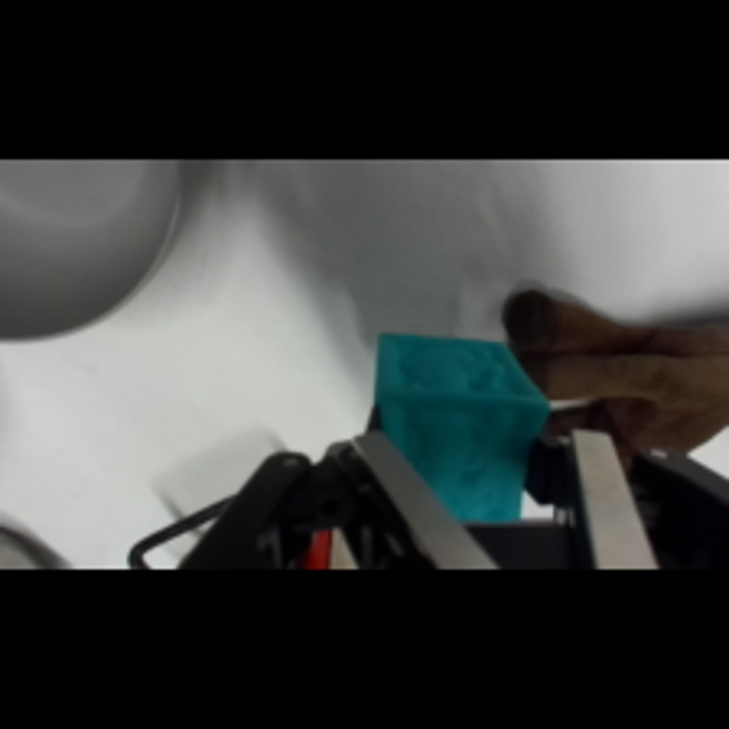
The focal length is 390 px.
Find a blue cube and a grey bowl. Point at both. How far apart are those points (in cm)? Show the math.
Blue cube: at (457, 427), depth: about 12.8 cm
Grey bowl: at (73, 245), depth: about 20.4 cm
Offset across the image: about 20.0 cm
Depth offset = 20.4 - 12.8 = 7.6 cm
Distance = sqrt(offset across the image^2 + depth offset^2) = sqrt(20.0^2 + 7.6^2) = 21.4 cm
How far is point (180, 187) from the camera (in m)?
0.184
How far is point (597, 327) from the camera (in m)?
0.213
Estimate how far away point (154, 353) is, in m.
0.236
